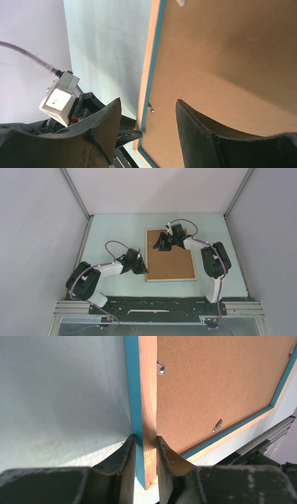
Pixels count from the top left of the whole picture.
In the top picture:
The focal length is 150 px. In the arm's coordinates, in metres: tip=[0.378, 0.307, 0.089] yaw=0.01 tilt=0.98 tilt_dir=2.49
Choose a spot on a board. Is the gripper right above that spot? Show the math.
Board: at (227, 52)
Where the gripper would land: (189, 85)
Error right in the image: about 0.040 m
Error up in the image: about 0.047 m
Image right, in the arm's axes = (cos(yaw), sin(yaw)) = (cos(0.01), sin(0.01)) = (1.000, 0.010)
Image up, in the arm's axes = (-sin(yaw), cos(yaw)) = (-0.010, 1.000)
Move = error right * image right + error up * image up = 0.040 * (1.000, 0.010) + 0.047 * (-0.010, 1.000) = (0.040, 0.047) m
Goal = tip + move = (0.378, 0.307) + (0.040, 0.047) = (0.418, 0.354) m
Length of the move = sqrt(0.040^2 + 0.047^2) = 0.062 m
Lined up (within 0.02 m)? 0.062 >= 0.02, so no
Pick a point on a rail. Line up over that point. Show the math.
Rail: at (152, 52)
Where the gripper would land: (189, 85)
Error right in the image: about -0.065 m
Error up in the image: about 0.034 m
Image right, in the arm's axes = (cos(yaw), sin(yaw)) = (cos(0.01), sin(0.01)) = (1.000, 0.010)
Image up, in the arm's axes = (-sin(yaw), cos(yaw)) = (-0.010, 1.000)
Move = error right * image right + error up * image up = -0.065 * (1.000, 0.010) + 0.034 * (-0.010, 1.000) = (-0.065, 0.033) m
Goal = tip + move = (0.378, 0.307) + (-0.065, 0.033) = (0.313, 0.340) m
Length of the move = sqrt((-0.065)^2 + 0.033^2) = 0.073 m
Lined up already (within 0.02 m)? 0.073 >= 0.02, so no
